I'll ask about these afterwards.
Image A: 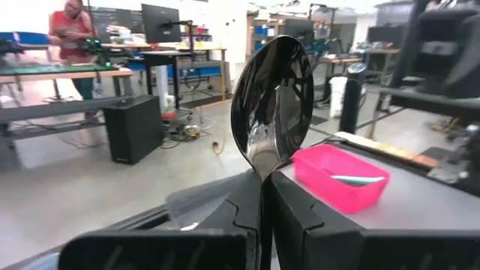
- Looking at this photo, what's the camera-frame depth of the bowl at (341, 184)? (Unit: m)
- 0.47 m.
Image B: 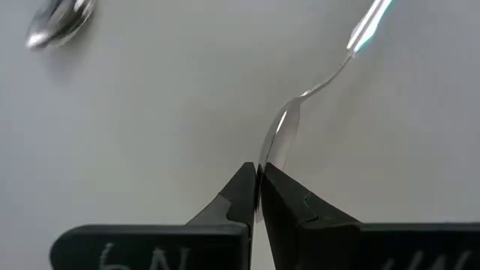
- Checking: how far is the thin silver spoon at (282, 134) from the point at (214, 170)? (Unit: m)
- 0.05 m.
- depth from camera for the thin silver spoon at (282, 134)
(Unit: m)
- 0.14 m.
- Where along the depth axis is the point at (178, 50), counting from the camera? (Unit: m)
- 0.16 m.
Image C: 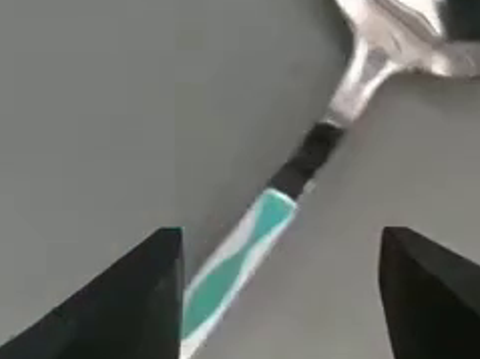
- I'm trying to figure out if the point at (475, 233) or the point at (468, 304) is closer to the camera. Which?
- The point at (468, 304).
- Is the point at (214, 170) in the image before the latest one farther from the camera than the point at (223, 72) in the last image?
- Yes.
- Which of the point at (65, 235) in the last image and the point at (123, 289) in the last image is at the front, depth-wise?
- The point at (123, 289) in the last image.
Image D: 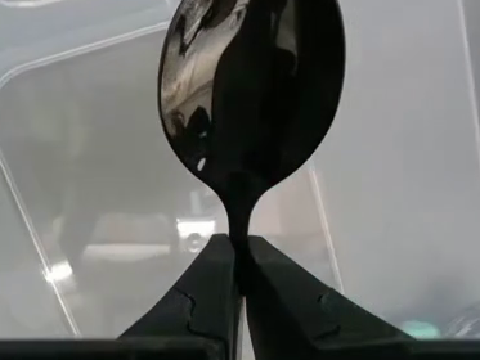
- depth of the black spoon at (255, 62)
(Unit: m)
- 0.09 m.
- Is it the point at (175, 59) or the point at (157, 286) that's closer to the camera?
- The point at (175, 59).
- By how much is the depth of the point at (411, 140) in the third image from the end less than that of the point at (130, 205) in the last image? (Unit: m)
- 0.04 m.
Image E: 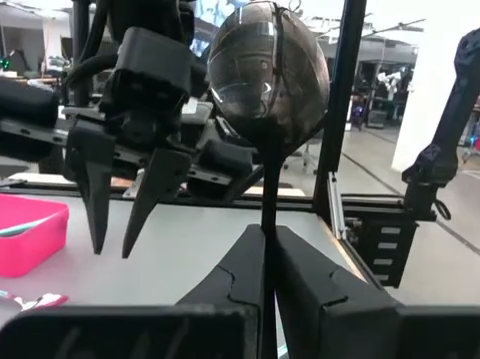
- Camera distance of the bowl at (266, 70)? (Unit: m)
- 0.09 m.
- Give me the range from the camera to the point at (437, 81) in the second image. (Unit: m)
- 0.12 m.
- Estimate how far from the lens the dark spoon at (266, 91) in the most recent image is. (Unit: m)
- 0.09 m.
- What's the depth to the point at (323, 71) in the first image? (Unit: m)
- 5.01 m.
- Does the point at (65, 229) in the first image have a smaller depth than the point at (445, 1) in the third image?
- No.
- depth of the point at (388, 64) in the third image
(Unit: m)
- 0.11 m.
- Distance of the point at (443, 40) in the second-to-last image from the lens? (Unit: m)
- 0.19 m.
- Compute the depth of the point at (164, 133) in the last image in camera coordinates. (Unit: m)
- 0.25 m.
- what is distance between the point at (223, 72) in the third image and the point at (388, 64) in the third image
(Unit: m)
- 0.03 m.
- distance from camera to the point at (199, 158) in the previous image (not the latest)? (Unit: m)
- 0.09 m.
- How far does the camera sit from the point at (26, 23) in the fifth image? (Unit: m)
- 4.59 m.
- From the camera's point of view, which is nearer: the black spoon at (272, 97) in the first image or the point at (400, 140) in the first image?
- The black spoon at (272, 97) in the first image.
